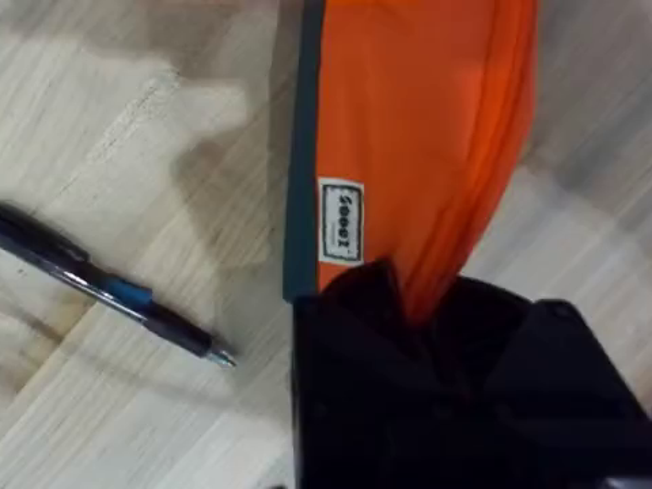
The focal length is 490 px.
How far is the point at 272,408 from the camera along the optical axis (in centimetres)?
27.4

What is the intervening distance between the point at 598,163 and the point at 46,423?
0.324 m

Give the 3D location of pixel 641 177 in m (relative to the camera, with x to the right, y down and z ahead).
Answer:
(0.176, -0.037, 0.293)

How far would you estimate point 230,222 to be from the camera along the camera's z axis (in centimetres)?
24.0

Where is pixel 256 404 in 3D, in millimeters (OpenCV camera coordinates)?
(-39, 88, 270)

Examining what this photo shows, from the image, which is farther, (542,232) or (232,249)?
(542,232)

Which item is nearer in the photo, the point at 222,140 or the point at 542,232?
the point at 222,140

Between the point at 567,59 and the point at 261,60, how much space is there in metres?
0.156

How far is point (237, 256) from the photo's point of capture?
0.804ft

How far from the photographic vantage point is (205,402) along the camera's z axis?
0.262m

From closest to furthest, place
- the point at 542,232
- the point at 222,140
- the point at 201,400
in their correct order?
the point at 222,140 < the point at 201,400 < the point at 542,232

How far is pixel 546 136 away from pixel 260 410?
21.3 cm

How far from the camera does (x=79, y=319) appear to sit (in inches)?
9.18

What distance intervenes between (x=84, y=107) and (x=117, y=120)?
1.4cm

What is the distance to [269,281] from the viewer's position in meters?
0.253

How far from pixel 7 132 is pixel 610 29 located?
0.962 ft

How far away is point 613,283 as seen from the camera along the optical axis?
0.309 m

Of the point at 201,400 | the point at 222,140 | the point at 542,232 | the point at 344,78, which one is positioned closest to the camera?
the point at 344,78

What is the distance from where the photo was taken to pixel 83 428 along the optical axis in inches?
9.79

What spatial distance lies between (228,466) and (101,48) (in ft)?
0.741

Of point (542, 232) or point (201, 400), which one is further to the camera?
point (542, 232)

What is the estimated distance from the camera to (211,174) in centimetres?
23.1

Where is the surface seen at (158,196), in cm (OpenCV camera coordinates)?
(-7.9, -2.3, 22.8)
